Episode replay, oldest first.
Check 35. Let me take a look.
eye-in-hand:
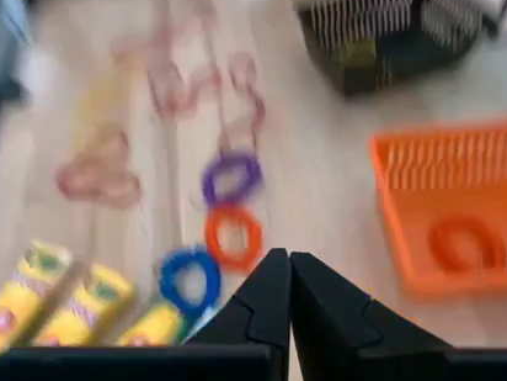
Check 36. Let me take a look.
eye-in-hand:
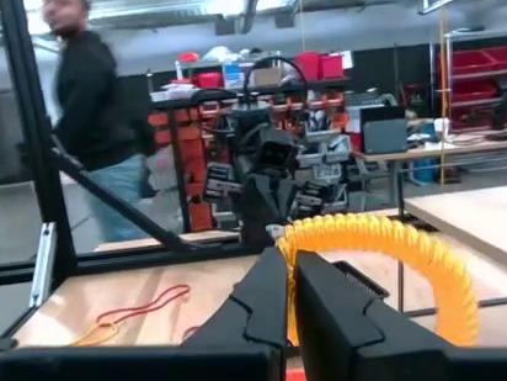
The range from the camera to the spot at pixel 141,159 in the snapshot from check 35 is 0.36 m.
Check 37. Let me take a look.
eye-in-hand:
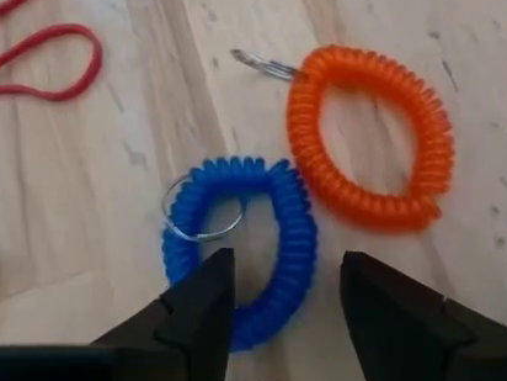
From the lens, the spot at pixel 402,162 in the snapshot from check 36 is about 2.09 m away.
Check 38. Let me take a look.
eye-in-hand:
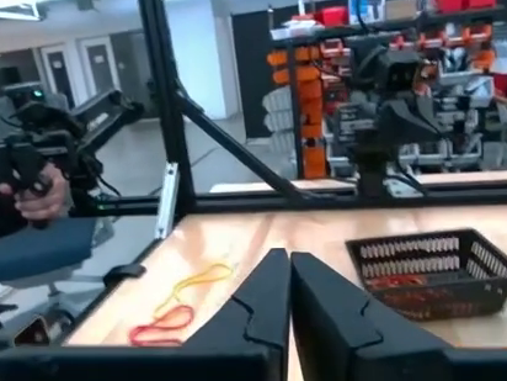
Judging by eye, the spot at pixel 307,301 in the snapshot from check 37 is 0.09 m from the camera.
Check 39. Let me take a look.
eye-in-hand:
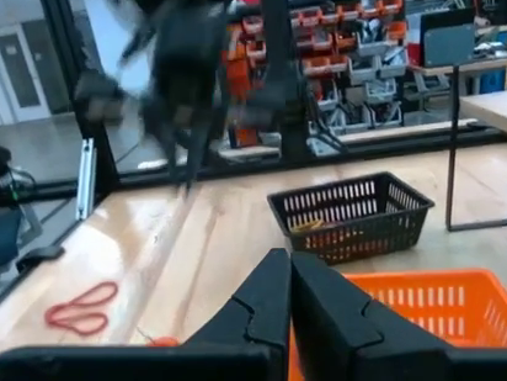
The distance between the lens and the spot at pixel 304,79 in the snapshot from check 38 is 2.58 m.
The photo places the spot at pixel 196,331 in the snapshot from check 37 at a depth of 0.06 m.
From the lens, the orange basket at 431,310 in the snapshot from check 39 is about 0.29 m away.
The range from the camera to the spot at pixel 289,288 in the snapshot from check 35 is 0.08 m.
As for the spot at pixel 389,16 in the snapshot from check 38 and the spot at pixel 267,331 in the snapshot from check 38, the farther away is the spot at pixel 389,16 in the snapshot from check 38.
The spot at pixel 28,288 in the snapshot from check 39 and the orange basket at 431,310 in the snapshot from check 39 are 0.45 m apart.
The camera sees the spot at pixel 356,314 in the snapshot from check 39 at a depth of 0.07 m.
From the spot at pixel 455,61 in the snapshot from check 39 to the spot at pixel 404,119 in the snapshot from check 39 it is 0.40 m.
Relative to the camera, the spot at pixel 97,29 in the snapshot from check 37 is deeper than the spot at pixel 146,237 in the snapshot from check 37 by 0.02 m.
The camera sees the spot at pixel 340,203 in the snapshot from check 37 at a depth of 0.09 m.
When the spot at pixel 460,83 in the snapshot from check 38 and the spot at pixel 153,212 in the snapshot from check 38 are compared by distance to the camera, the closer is the spot at pixel 153,212 in the snapshot from check 38.
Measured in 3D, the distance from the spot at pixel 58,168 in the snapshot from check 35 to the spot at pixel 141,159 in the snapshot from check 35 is 0.08 m.
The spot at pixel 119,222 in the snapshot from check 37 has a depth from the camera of 0.11 m.
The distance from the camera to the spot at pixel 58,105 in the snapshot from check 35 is 0.42 m.
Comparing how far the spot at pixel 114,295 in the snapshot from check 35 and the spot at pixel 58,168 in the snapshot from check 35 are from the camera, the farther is the spot at pixel 58,168 in the snapshot from check 35.
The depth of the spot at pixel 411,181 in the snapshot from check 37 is 0.09 m.
